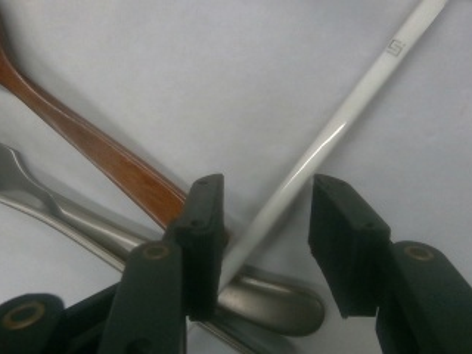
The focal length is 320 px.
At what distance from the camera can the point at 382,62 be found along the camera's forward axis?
0.371ft

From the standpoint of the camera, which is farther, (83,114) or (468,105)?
(83,114)

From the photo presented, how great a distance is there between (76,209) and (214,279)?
0.279 ft

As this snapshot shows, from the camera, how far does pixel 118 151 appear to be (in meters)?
0.123

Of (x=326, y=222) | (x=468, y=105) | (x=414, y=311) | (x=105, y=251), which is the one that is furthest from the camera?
(x=105, y=251)

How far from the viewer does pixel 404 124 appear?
0.113 m

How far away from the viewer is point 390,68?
113 millimetres

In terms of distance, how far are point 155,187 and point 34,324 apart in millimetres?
72

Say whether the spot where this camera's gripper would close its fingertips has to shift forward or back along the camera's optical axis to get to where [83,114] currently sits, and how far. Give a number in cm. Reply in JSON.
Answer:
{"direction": "forward", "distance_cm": 1.9}

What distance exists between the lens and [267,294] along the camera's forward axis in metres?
0.120

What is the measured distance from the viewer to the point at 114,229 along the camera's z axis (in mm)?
130

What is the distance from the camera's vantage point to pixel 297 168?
120mm

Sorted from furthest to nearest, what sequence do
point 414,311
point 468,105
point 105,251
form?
1. point 105,251
2. point 468,105
3. point 414,311

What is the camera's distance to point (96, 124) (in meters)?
0.131

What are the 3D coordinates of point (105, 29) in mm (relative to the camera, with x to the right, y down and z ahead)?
(-52, -59, 128)

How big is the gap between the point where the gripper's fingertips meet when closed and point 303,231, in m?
0.023

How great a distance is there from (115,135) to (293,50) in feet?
0.251

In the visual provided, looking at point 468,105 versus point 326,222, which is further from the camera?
point 468,105

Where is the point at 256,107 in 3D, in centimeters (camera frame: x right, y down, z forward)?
(0.8, -2.6, 12.1)

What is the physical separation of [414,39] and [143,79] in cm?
10.1

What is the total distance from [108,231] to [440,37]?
14.2cm

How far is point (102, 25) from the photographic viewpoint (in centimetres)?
12.8

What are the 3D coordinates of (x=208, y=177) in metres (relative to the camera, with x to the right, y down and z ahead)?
(-0.008, 0.000, 0.096)

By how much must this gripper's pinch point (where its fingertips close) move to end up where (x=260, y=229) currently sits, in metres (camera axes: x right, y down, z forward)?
(0.000, 0.013, 0.010)

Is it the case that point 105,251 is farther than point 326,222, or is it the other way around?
point 105,251

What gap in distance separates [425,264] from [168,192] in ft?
0.283

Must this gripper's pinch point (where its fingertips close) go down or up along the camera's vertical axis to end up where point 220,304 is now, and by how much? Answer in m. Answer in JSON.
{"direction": "down", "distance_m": 0.043}
